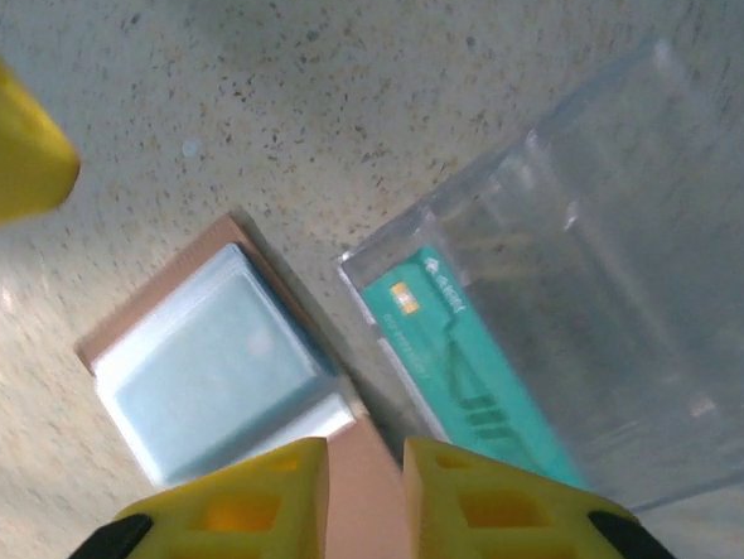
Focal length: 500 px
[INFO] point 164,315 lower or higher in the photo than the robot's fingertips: higher
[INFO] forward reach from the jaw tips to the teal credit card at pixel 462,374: 6.2 centimeters
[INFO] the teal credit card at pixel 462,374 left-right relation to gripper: right
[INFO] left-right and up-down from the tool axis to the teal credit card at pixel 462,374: 3.2 centimeters right and 2.6 centimeters down
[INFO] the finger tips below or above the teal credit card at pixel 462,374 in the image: below
